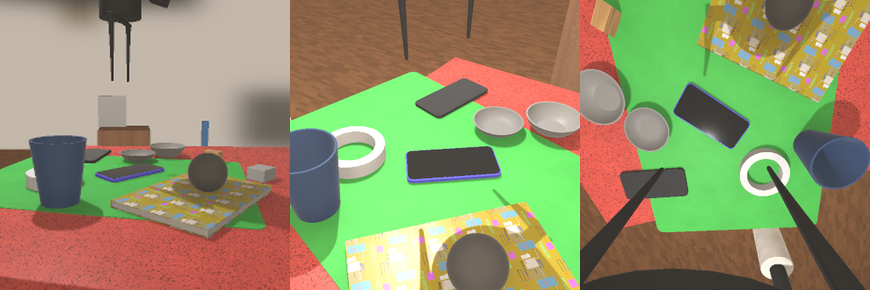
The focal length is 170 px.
What's the distance to the bowl seen at <646, 129> from the camera position? Roughly is fine.
34 cm.
Now find how far the ball seen at <788, 4> is from the book seen at <793, 50>. Roughly is fine.
8 cm.
How far does the camera sit from the phone seen at <710, 116>? Roughly is fine.
33 cm.
